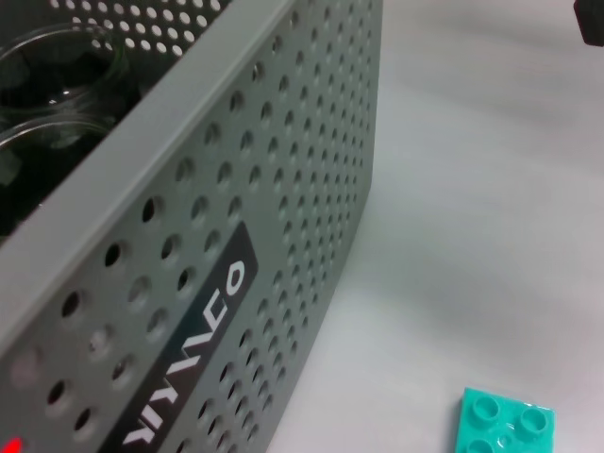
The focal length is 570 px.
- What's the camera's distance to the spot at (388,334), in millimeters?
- 235 mm
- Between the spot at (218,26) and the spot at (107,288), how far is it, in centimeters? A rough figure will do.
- 5 cm
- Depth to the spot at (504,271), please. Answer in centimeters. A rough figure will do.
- 25 cm
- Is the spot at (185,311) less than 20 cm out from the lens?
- Yes
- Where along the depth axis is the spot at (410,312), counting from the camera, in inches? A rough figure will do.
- 9 in
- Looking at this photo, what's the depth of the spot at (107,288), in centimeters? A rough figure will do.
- 9 cm
